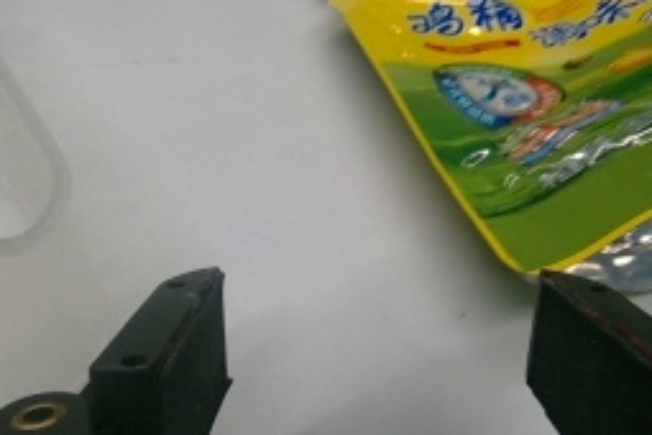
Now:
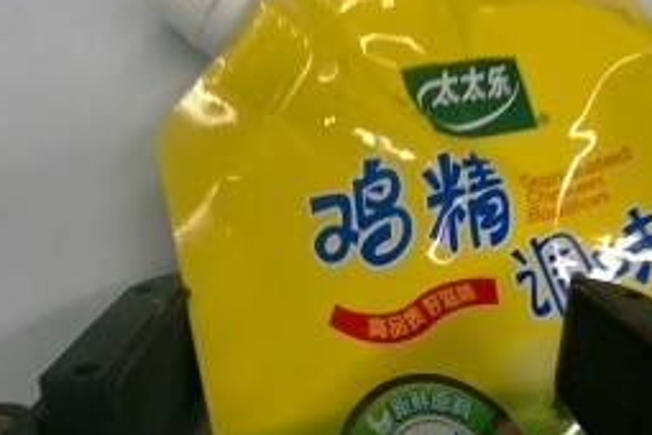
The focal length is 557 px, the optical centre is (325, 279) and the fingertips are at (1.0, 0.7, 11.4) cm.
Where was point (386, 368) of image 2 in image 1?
[458, 59]
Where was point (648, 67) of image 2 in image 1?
out of view
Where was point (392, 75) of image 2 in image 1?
out of view
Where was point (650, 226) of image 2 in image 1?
[611, 3]
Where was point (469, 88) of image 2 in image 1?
out of view
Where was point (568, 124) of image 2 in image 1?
out of view
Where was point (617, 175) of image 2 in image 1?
out of view
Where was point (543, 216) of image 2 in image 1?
[545, 20]
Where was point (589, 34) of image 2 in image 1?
out of view
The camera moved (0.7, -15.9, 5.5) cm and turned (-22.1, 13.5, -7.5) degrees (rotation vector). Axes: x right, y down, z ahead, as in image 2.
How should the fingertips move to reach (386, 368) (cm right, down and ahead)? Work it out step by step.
In image 1: (458, 59)
Lens distortion: small
With the camera's turn undone = (458, 59) rotated by (22.1, -13.5, 7.5) degrees = (390, -218)
Shift in y = -218 − 368 = -586 px
Pixels from centre = -218 − 279 = -497 px
Depth = (focal length × move down − pixels from centre × move ahead) / shift = (557 × (-15.9) − (-497) × 5.5) / (-586) = (-8856.3 − (-2733.5)) / (-586) = -6122.8 / (-586) = 10.4 cm
Right of the camera = (x − centre x) × depth / focal length = (386 − 325) × 10.4 / 557 = 1.1 cm
Down from the camera = (y − centre y) × depth / focal length = (368 − 279) × 10.4 / 557 = 1.7 cm
From the fingertips = (right, down, depth) − fingertips = (1.1, 1.7, 10.4) − (1.0, 0.7, 11.4) = (0.1, 1.0, -1.0) cm
Between the fingers? yes
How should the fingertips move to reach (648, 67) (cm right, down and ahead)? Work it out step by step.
In image 1: out of view, so can't triangulate
Estimated depth ≈ 14.4 cm
Right of the camera = (x − centre x) × depth / focal length = (648 − 325) × 14.4 / 557 = 8.4 cm
Down from the camera = (y − centre y) × depth / focal length = (67 − 279) × 14.4 / 557 = -5.5 cm
From the fingertips = (right, down, depth) − fingertips = (8.4, -5.5, 14.4) − (1.0, 0.7, 11.4) = (7.4, -6.2, 3.0) cm
Between the fingers? no
